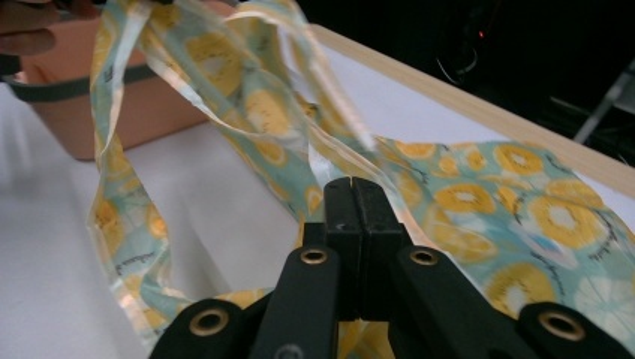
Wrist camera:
Q: Quick one: depth of the basin at 75,123? Reply in plain English.
A: About 29.9 centimetres.
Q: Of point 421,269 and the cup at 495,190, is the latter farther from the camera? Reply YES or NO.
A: I'd need a view that shows the cup, and this one doesn't.
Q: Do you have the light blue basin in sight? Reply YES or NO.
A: NO
Q: how far away is point 394,126 from the camera in this shot
Reply in plain English.
A: Roughly 39.6 centimetres.
Q: i need the depth for point 33,183
Reply in plain English.
A: It's 31.3 centimetres away.
